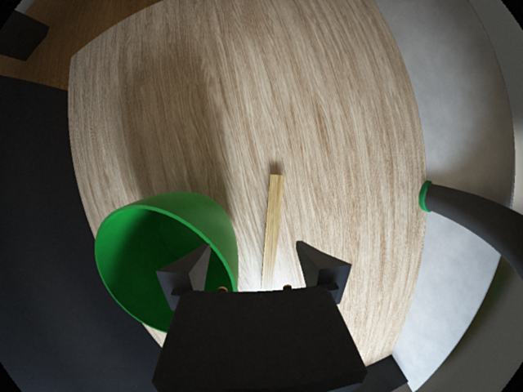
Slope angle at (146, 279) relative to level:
85°
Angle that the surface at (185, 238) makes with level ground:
0°
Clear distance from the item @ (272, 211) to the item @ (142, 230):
61 millimetres
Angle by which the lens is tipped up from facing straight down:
12°
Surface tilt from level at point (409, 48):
90°
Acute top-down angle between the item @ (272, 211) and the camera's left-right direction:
86°
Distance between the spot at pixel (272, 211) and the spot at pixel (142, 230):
260 millimetres
